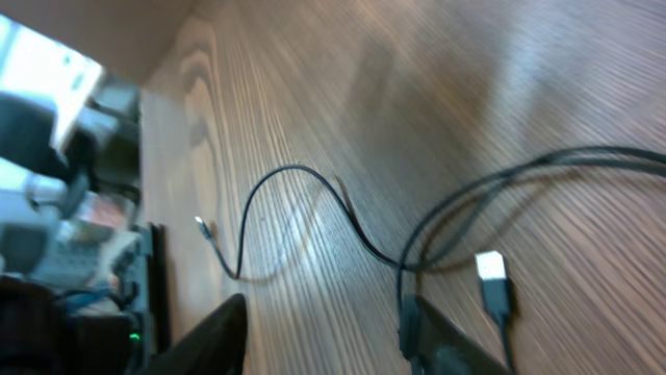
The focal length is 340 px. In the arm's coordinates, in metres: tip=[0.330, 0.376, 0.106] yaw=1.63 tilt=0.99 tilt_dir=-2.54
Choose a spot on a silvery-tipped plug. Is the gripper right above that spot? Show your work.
Silvery-tipped plug: at (491, 276)
Going straight down, the gripper lands at: (463, 313)
Error right in the picture ≈ 0.019 m
Error up in the picture ≈ 0.018 m
Picture right, in the arm's axes = (cos(yaw), sin(yaw)) = (cos(1.63), sin(1.63)) = (-0.059, 0.998)
Picture up, in the arm's axes = (-sin(yaw), cos(yaw)) = (-0.998, -0.059)
Move = error right · picture right + error up · picture up = 0.019 · (-0.059, 0.998) + 0.018 · (-0.998, -0.059) = (-0.019, 0.018) m
Goal = tip + move = (0.330, 0.376) + (-0.019, 0.018) = (0.311, 0.394) m
Length of the move = √((-0.019)² + 0.018²) = 0.026 m
Lined up (within 0.02 m)? 0.026 ≥ 0.02, so no
